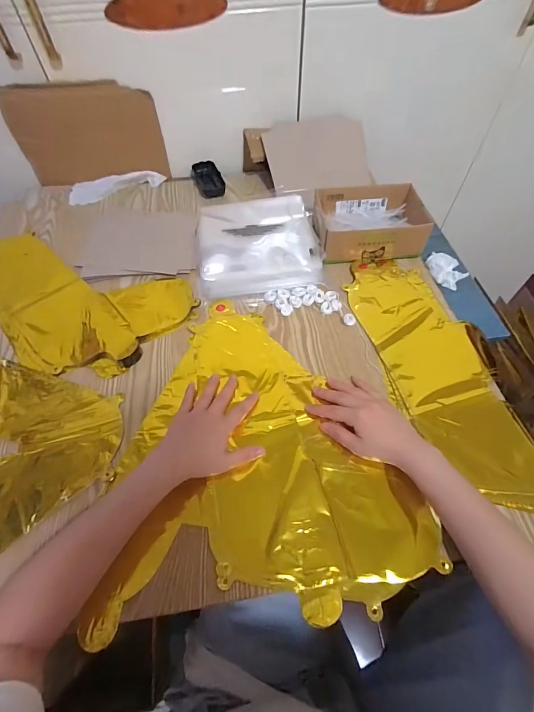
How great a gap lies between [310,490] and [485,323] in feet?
1.362

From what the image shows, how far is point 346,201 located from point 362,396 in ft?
1.300

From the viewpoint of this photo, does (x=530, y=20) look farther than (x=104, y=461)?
Yes

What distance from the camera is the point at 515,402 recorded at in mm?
646

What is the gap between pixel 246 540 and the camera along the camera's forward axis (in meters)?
0.385

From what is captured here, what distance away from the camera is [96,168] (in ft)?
2.562

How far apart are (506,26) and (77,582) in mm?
1135

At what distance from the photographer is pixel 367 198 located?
66.0 cm

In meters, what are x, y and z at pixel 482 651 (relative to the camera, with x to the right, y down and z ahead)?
(0.233, 0.320, 0.373)

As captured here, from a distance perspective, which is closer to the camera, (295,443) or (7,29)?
(295,443)

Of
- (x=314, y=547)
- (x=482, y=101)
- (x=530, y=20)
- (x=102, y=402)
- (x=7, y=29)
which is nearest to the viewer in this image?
(x=314, y=547)

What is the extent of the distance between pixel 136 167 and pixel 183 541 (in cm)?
77.9

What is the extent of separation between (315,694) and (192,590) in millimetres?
272

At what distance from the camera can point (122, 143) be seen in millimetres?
742

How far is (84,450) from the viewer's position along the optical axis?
44.3 cm

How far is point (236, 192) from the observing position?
0.746 meters

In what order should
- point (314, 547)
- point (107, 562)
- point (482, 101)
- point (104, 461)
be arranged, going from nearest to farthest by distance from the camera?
1. point (107, 562)
2. point (314, 547)
3. point (104, 461)
4. point (482, 101)

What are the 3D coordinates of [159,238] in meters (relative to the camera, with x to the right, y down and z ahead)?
(-0.209, -0.228, 0.668)

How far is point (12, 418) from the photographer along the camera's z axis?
0.468 m

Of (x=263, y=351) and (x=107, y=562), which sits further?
(x=263, y=351)

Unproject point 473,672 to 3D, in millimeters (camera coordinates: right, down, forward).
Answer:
(225, 344, 374)

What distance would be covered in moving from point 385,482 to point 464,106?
88.5 cm

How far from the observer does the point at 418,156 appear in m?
0.896
